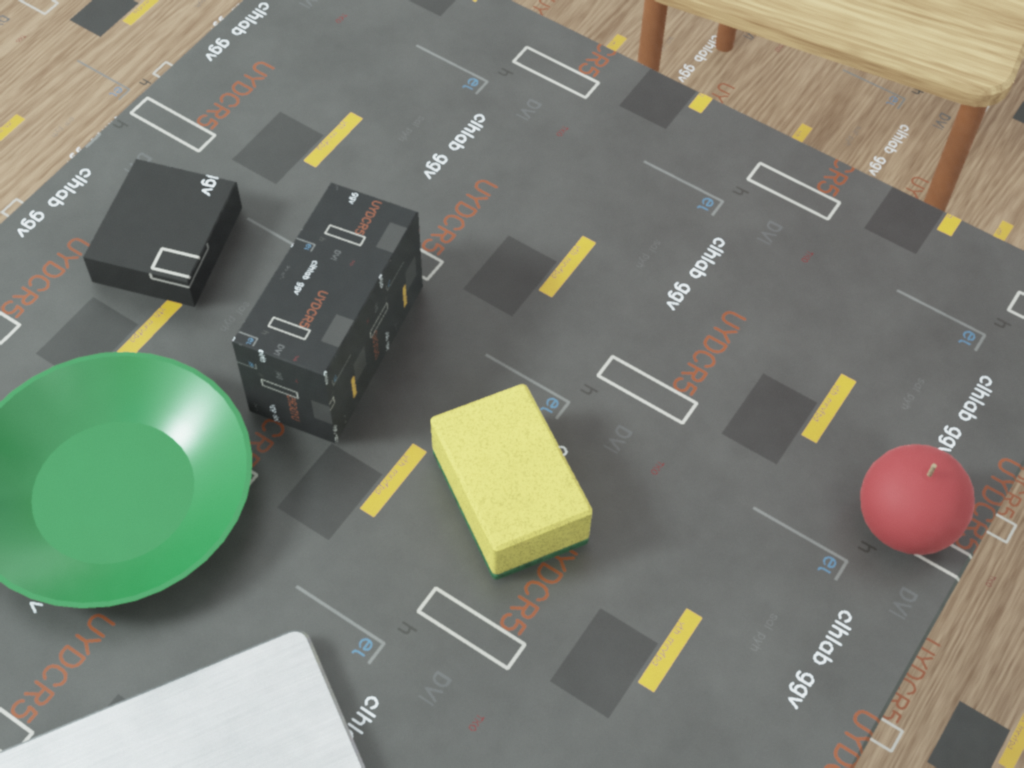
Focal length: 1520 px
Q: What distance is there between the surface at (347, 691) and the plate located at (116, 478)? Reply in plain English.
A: Going straight from the surface at (347, 691) to the plate located at (116, 478) covers 7.3 inches.
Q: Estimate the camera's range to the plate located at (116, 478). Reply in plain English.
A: The plate located at (116, 478) is at a depth of 34.1 inches.
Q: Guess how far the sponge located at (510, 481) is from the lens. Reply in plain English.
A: Measured from the camera, the sponge located at (510, 481) is 32.6 inches away.
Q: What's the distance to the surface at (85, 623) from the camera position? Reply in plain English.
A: The camera sees the surface at (85, 623) at a depth of 32.4 inches.
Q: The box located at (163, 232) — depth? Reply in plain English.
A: The distance from the camera to the box located at (163, 232) comes out to 36.6 inches.
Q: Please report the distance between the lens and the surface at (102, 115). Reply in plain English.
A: Relative to the camera, the surface at (102, 115) sits at a depth of 87.4 inches.
